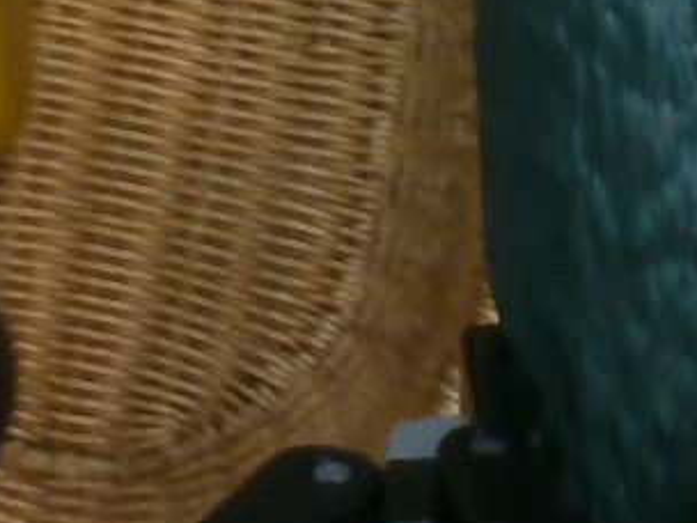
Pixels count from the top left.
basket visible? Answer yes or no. Yes.
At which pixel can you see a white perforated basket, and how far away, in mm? White perforated basket not visible.
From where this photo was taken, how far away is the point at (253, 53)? 425 mm.
